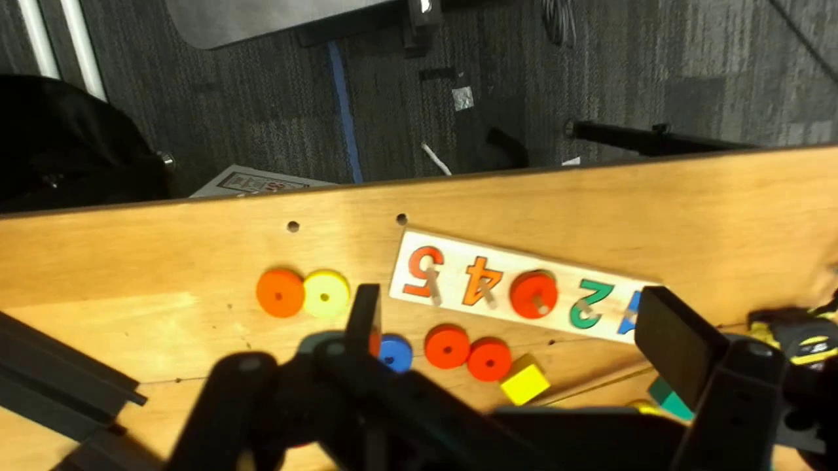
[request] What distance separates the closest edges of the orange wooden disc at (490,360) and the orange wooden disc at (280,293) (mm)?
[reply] 138 mm.
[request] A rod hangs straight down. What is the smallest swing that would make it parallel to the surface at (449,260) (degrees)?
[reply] 89°.
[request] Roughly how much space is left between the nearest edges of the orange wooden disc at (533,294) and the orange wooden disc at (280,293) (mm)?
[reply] 155 mm.
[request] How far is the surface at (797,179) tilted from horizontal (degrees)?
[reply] 0°.
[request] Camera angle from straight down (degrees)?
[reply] 18°.
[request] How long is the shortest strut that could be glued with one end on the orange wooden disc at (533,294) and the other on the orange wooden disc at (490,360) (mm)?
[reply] 31 mm.
